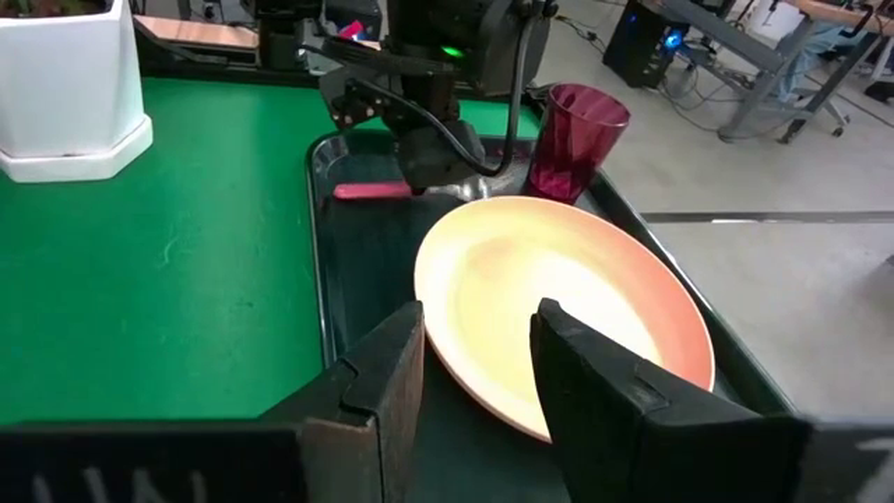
Prompt: Are my fingertips within 70 cm of the plate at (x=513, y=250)? Return a boolean.
Response: True

